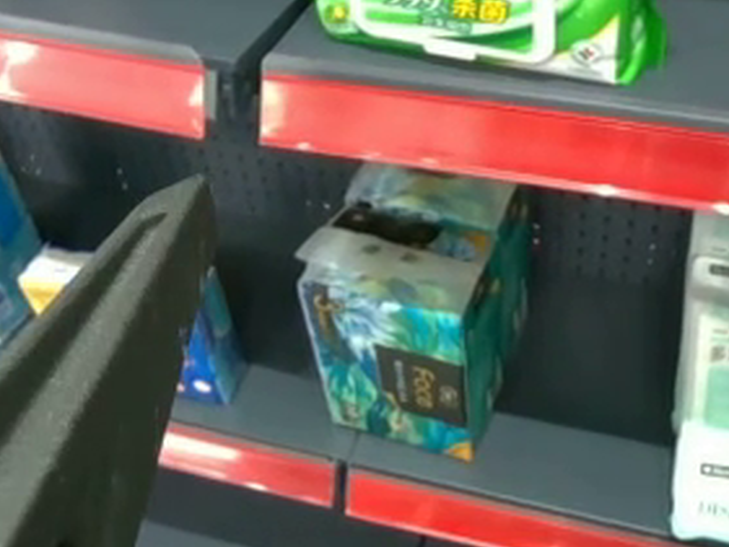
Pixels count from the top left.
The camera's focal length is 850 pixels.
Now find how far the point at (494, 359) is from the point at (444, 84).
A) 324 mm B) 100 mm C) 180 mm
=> A
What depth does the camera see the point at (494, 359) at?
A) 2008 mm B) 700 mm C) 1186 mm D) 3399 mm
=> B
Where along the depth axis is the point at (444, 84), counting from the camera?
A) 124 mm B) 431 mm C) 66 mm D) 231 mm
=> B
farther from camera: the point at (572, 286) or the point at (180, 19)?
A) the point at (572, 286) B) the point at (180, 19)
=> A
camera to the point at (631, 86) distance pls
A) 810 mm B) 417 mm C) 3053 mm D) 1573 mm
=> B
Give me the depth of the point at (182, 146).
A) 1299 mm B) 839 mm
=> B
